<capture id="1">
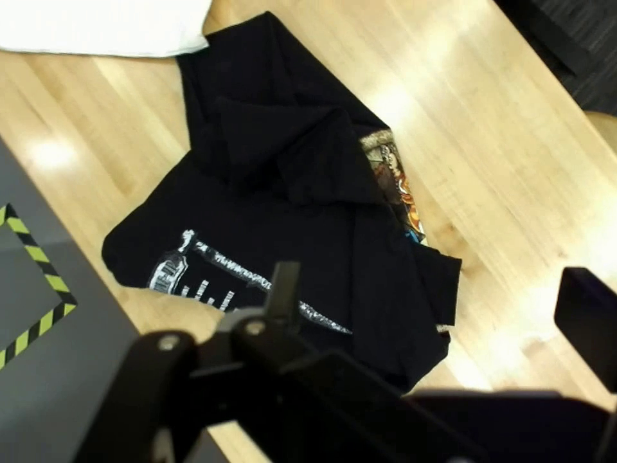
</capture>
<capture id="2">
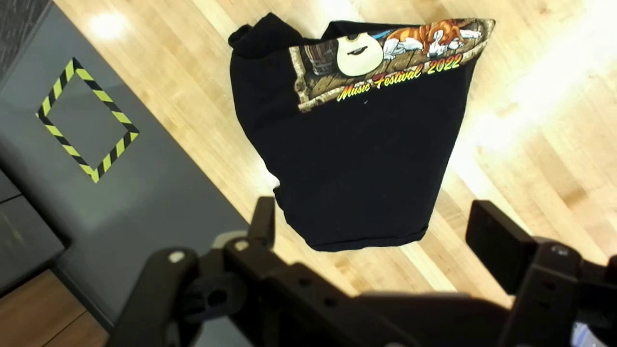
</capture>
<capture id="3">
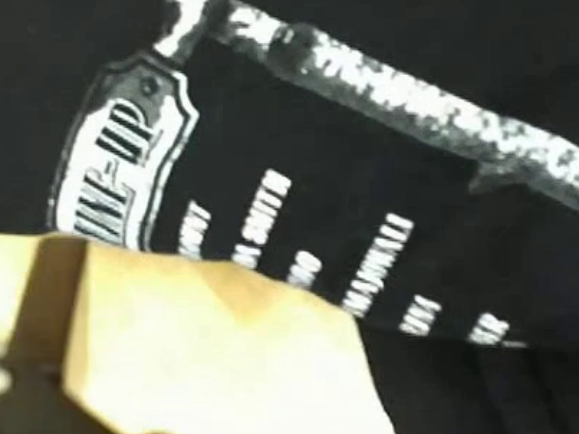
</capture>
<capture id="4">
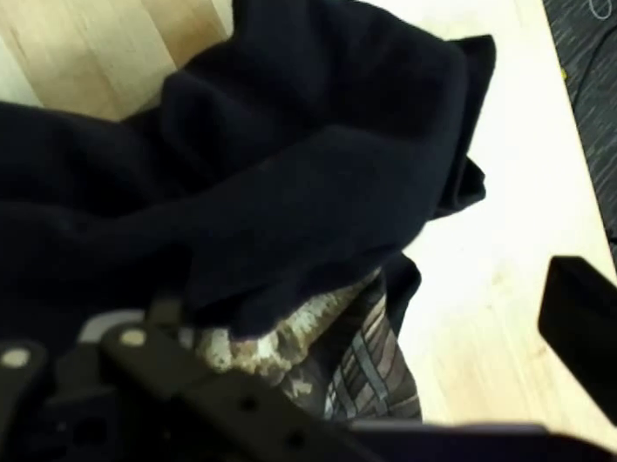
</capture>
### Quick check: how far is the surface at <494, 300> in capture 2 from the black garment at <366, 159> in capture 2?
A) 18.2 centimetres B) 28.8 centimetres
B)

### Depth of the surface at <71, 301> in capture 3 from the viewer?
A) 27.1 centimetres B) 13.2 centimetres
B)

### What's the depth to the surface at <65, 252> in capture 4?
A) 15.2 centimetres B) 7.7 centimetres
A)

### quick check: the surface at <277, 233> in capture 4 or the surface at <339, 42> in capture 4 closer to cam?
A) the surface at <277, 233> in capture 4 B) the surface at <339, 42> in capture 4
A)

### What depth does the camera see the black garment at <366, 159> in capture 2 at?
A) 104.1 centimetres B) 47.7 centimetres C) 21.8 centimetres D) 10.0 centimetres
B)

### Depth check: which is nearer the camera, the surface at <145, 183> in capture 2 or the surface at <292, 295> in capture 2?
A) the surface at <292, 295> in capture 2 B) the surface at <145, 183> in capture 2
A)

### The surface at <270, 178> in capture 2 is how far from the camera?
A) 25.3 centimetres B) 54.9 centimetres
B)

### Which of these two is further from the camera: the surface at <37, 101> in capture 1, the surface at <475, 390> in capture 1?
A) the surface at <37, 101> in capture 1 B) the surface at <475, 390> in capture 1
A)

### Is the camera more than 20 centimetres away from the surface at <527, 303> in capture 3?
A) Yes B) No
A)

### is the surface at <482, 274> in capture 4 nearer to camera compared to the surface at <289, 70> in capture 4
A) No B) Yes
A)

